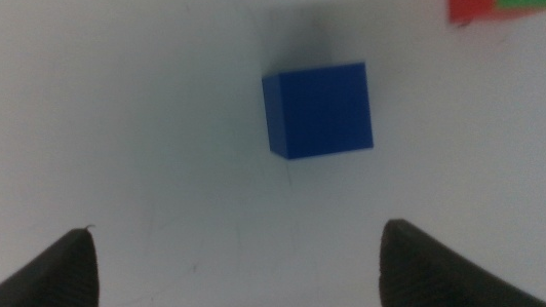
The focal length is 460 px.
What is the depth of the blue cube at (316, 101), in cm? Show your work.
Real span ≈ 4.7 cm
Edges: (312, 69), (323, 153)
Span in the image = √((323 − 312)² + (153 − 69)²) = 85 px
Distance = focal length × real span / span in the image = 460 × 4.7 / 85 = 25.4 cm
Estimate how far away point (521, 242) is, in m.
0.330
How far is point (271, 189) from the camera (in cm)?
31.0
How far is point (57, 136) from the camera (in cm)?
29.2
